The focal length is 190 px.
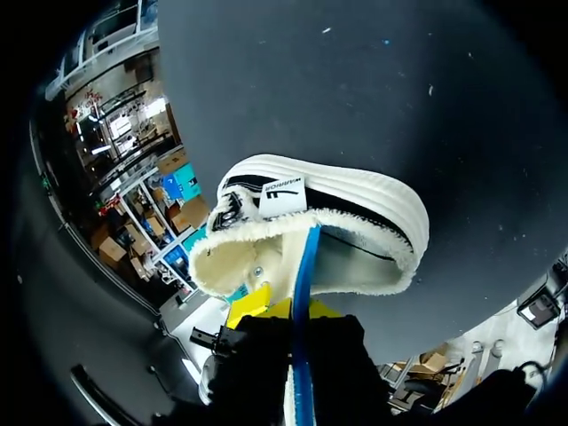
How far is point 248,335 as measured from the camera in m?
0.066

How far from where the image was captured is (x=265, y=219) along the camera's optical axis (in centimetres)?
11.6

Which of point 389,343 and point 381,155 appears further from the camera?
point 389,343

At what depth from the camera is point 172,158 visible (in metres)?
1.302

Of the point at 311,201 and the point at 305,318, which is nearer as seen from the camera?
the point at 305,318

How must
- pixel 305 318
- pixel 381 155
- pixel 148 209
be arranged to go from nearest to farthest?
pixel 305 318, pixel 381 155, pixel 148 209

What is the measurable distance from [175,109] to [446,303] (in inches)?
24.18

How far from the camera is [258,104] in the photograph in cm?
15.4

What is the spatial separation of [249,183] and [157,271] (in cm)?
390.3

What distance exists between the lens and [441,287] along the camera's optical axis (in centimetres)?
12.7

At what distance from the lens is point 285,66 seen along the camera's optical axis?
0.107m

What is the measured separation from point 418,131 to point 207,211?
5.744 ft

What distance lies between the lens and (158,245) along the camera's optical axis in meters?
2.477

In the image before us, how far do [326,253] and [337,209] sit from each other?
0.045 m

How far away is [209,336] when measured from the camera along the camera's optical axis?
152 mm

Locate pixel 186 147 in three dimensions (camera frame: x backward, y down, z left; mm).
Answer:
(-411, -215, 298)

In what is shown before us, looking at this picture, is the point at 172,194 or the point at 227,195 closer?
the point at 227,195

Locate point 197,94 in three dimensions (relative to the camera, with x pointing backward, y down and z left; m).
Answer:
(-0.215, -0.216, 0.162)

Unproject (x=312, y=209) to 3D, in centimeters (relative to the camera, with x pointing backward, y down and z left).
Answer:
(-11.9, -1.1, -1.0)

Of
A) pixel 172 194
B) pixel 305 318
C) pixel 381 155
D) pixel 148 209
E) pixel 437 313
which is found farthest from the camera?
pixel 148 209

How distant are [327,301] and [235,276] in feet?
0.736

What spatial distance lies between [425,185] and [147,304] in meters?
4.915

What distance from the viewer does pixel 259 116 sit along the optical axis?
0.540 ft
